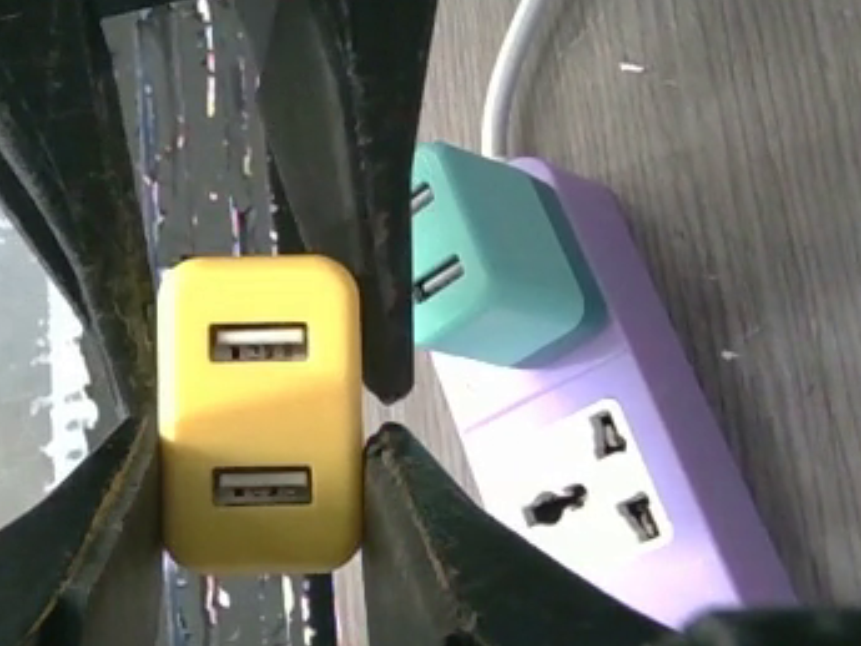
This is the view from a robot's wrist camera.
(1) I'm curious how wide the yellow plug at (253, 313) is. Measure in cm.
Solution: I'd put it at 2.5 cm.
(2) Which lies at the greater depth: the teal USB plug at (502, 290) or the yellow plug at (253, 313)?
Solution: The teal USB plug is further.
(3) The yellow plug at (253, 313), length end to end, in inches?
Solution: It's about 1.5 in long.
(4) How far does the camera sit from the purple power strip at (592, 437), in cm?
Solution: The depth is 23.9 cm.
